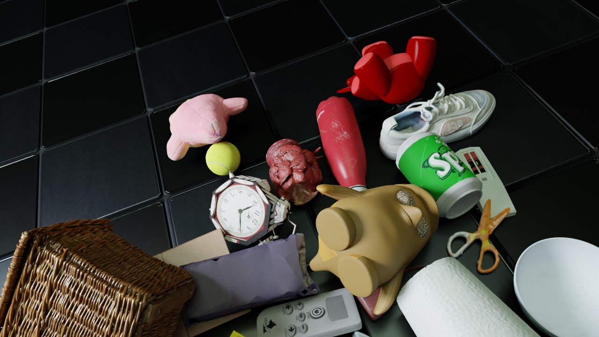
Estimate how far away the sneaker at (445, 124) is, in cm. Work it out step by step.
Edges: (379, 137), (496, 101)
Actual size parallel to the image plane ≈ 22.5 cm
Apparent size = √((496 − 379)² + (137 − 101)²) = 122 px
Focal length ≈ 430 px
Depth = focal length × actual size / apparent size = 430 × 22.5 / 122 = 79.3 cm
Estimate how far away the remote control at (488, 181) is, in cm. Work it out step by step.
Edges: (471, 146), (506, 217)
Actual size parallel to the image plane ≈ 13.5 cm
Apparent size = √((506 − 471)² + (217 − 146)²) = 79 px
Depth = focal length × actual size / apparent size = 430 × 13.5 / 79 = 73.5 cm
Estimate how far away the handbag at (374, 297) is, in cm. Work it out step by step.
Edges: (360, 303), (424, 266)
Actual size parallel to the image plane ≈ 11.4 cm
Apparent size = √((424 − 360)² + (303 − 266)²) = 74 px
Depth = focal length × actual size / apparent size = 430 × 11.4 / 74 = 66.2 cm
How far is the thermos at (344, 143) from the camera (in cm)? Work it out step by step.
Edges: (331, 97), (358, 190)
Actual size parallel to the image plane ≈ 17.8 cm
Apparent size = √((358 − 331)² + (190 − 97)²) = 97 px
Depth = focal length × actual size / apparent size = 430 × 17.8 / 97 = 78.9 cm
